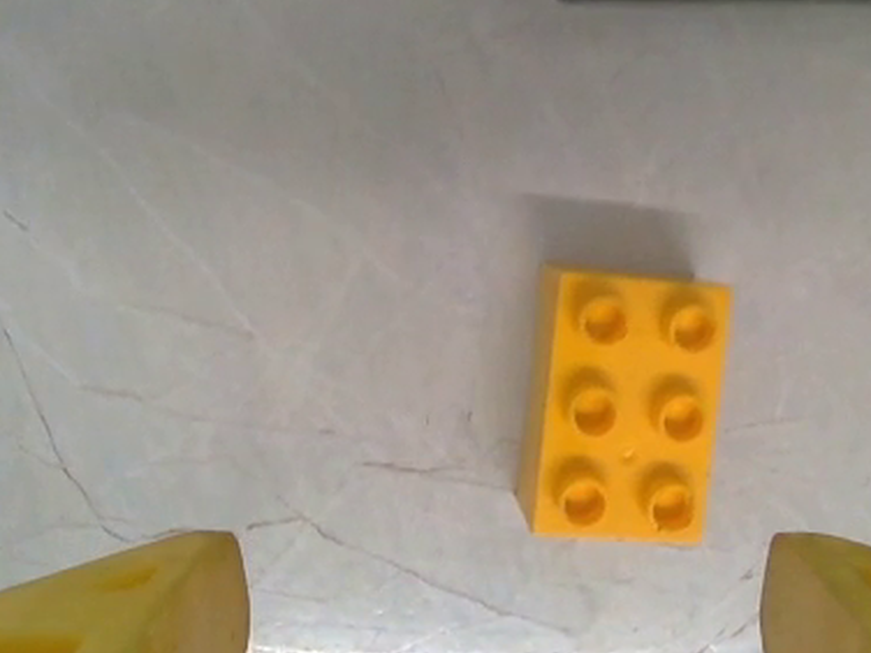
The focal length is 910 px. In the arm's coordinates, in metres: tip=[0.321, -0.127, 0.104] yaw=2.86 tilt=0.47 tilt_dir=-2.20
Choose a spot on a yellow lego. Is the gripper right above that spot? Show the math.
Yellow lego: pixel (621, 420)
Spot straight below the gripper: (428, 414)
Gap right in the picture ≈ 0.033 m
Gap up in the picture ≈ 0.001 m
Picture right, in the arm's axes = (cos(yaw), sin(yaw)) = (cos(2.86), sin(2.86)) = (-0.961, 0.278)
Picture up, in the arm's axes = (-sin(yaw), cos(yaw)) = (-0.278, -0.961)
Move = gap right * picture right + gap up * picture up = 0.033 * (-0.961, 0.278) + 0.001 * (-0.278, -0.961) = (-0.032, 0.008) m
Goal = tip + move = (0.321, -0.127) + (-0.032, 0.008) = (0.289, -0.119) m
Distance to move = sqrt((-0.032)^2 + 0.008^2) = 0.033 m
Lined up (within 0.02 m)? 0.033 >= 0.02, so no
